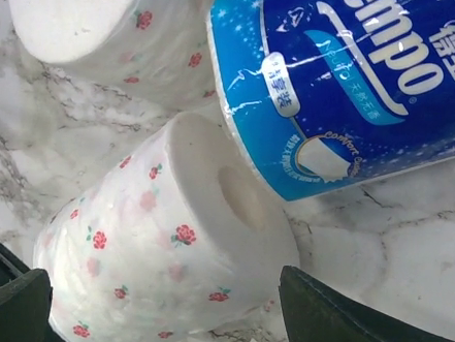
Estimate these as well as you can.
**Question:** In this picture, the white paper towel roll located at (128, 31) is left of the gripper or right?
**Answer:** Left.

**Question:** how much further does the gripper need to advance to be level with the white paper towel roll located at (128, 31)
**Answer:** 4 inches.

